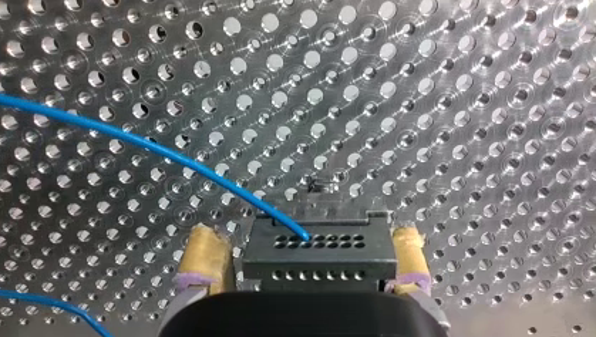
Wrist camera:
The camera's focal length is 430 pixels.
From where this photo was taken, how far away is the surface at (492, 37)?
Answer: It's 21.9 cm away.
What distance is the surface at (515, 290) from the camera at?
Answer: About 28.0 cm from the camera.
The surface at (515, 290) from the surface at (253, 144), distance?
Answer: It comes to 19.6 cm.
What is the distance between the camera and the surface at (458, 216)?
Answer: Around 26.1 cm.
